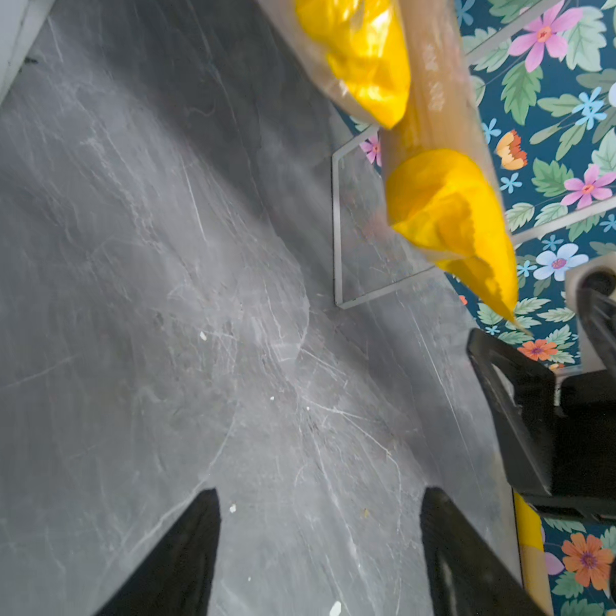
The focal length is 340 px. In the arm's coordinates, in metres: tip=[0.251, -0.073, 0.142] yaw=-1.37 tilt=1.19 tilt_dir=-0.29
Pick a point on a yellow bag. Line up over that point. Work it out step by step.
Yellow bag: at (438, 172)
Where the gripper would land: (114, 512)
Gap right in the picture ≈ -0.003 m
Gap up in the picture ≈ 0.083 m
Picture right, in the arm's axes = (cos(yaw), sin(yaw)) = (cos(-1.37), sin(-1.37)) = (0.199, -0.980)
Picture up, in the arm's axes = (-sin(yaw), cos(yaw)) = (0.980, 0.199)
Move = gap right × picture right + gap up × picture up = -0.003 × (0.199, -0.980) + 0.083 × (0.980, 0.199) = (0.081, 0.019) m
New position = tip + move = (0.251, -0.073) + (0.081, 0.019) = (0.332, -0.054) m
Distance to move = √(0.081² + 0.019²) = 0.083 m
Lined up already (within 0.02 m)? 0.083 ≥ 0.02, so no
